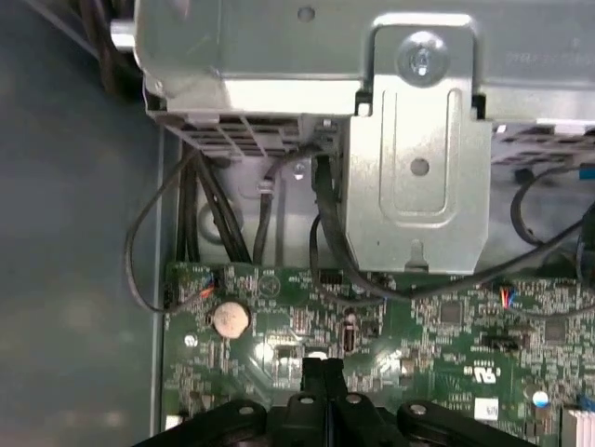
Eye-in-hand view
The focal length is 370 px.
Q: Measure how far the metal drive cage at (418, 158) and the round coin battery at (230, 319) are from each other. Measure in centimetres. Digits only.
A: 13.3
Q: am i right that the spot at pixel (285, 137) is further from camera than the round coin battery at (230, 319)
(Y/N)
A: N
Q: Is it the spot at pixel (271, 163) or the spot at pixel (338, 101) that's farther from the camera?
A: spot at pixel (271, 163)
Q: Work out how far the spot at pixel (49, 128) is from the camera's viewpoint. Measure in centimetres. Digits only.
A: 11.7
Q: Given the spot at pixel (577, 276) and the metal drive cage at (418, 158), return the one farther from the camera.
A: spot at pixel (577, 276)
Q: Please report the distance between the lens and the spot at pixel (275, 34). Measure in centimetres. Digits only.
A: 12.7
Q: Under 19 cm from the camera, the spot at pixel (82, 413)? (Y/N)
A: Y
